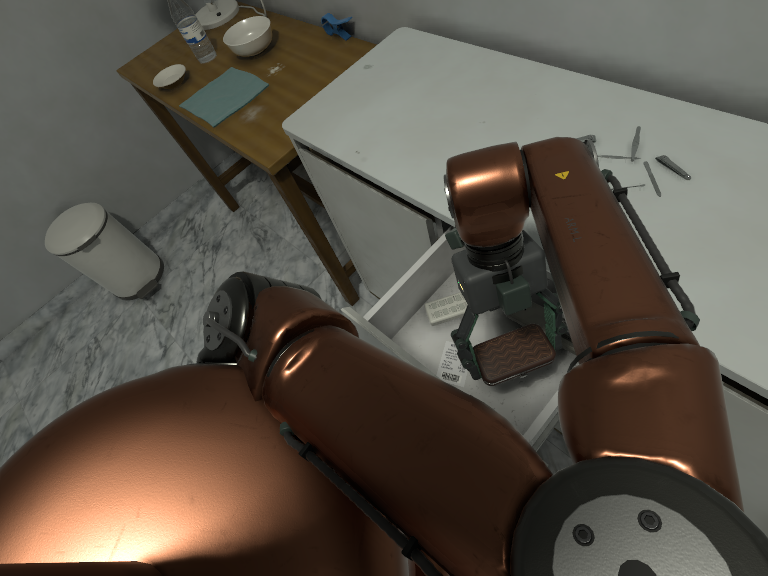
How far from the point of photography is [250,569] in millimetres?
296

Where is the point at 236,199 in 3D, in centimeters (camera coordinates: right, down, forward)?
(-71.5, -42.9, 206.7)

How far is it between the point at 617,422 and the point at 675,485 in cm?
4.1

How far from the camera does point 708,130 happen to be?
2.141 feet

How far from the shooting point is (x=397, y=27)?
108.1cm

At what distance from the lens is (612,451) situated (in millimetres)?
210

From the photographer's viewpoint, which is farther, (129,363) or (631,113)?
(129,363)

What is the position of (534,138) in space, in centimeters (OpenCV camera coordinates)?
(25.6, -25.5, 72.7)

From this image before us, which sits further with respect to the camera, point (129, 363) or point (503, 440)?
point (129, 363)

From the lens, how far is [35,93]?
1.49 metres

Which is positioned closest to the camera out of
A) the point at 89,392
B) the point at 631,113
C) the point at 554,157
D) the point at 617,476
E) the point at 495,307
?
the point at 617,476

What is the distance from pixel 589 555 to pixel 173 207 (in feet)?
7.33

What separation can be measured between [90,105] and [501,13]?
1.56 m

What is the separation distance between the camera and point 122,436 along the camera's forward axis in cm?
33.2

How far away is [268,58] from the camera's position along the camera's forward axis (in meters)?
1.26

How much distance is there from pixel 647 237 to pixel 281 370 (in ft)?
0.96

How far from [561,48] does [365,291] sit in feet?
3.33

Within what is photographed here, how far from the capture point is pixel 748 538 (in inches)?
6.26

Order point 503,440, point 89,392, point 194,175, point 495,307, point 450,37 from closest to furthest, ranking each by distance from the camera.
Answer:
point 503,440
point 495,307
point 450,37
point 89,392
point 194,175

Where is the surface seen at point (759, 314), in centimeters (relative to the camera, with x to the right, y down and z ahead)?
(43.9, 3.1, 49.9)

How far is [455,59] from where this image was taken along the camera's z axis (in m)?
0.90

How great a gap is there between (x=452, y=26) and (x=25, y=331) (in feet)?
6.87

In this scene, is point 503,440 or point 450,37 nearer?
point 503,440
